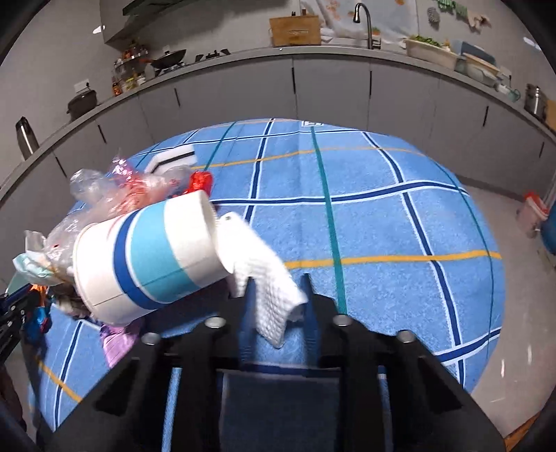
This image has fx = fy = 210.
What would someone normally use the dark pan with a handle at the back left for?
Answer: Cooking food
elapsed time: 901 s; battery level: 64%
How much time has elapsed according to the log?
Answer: The elapsed time is 901 s.
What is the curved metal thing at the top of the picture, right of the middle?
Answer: It is a faucet.
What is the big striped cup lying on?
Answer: It is lying on a blue plaid tablecloth.
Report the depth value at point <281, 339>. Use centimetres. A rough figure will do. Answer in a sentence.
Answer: Point <281, 339> sits about 12 centimeters away.
